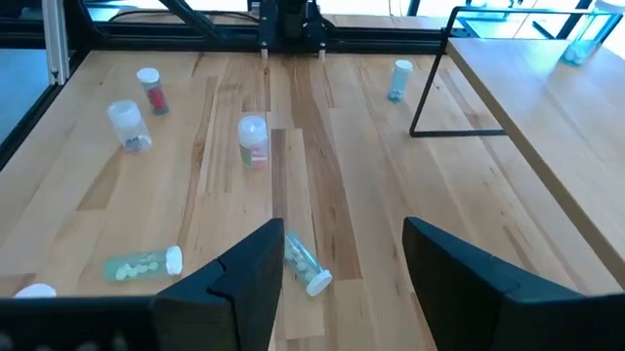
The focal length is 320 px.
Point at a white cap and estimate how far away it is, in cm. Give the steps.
Position in the image: (322, 279)
Opposite edges: (308, 293), (329, 272)
Size in pixels = sqrt((329 - 308)^2 + (293 - 272)^2) = 30 px
True size ≈ 2.7 cm
Depth = focal length * true size / size in pixels = 320 * 2.7 / 30 = 28.8 cm
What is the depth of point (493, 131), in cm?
48.6
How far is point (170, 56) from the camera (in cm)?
55.2
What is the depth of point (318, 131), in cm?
45.5
